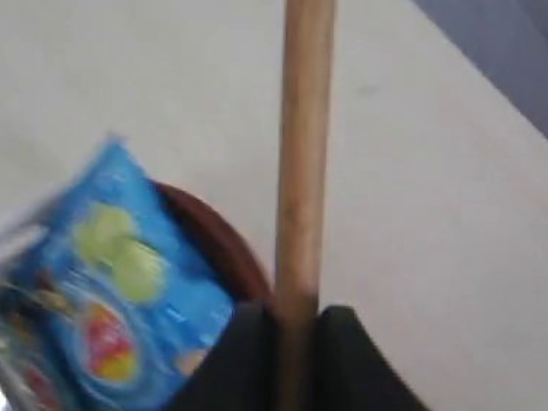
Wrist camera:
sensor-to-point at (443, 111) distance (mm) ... 470
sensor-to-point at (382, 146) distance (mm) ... 456
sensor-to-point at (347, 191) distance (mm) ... 443
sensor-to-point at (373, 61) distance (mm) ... 473
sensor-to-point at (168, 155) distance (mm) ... 431
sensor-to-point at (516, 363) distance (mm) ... 428
